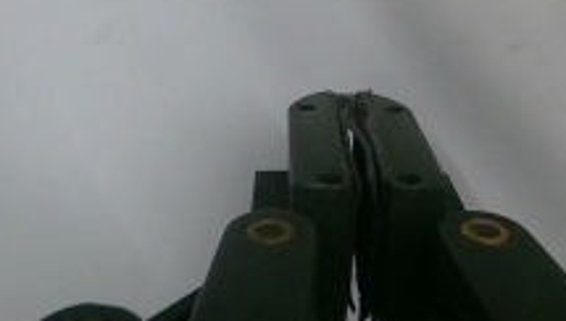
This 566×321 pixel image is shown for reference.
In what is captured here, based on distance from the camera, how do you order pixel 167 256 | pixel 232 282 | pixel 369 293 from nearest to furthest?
pixel 232 282 < pixel 369 293 < pixel 167 256

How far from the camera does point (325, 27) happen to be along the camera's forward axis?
0.409 ft

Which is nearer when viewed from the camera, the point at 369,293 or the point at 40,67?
the point at 369,293

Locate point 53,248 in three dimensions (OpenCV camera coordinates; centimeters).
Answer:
(-4.7, 1.8, 11.9)

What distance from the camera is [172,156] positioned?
0.121 m

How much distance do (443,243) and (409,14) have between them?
0.071 meters

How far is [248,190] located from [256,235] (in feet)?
0.159

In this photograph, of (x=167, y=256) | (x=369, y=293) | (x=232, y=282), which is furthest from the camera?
(x=167, y=256)

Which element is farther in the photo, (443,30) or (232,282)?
(443,30)

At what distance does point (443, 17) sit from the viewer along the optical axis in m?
0.126

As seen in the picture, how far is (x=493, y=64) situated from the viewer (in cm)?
12.5

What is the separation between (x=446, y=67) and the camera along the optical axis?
12.5 centimetres

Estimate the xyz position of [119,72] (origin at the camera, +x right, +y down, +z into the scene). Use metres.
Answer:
(-0.035, -0.019, 0.123)

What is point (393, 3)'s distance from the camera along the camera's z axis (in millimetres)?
126

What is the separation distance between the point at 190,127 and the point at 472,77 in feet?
0.205

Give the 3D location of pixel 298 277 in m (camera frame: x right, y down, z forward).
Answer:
(0.002, 0.013, 0.065)

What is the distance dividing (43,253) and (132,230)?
0.018m

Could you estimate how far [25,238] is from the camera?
11.9cm

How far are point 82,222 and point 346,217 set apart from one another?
0.064 meters

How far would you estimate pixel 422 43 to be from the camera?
12.5cm

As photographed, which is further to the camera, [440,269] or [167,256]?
[167,256]

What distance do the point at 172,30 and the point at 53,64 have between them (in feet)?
0.086

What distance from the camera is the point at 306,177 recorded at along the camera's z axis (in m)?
0.080
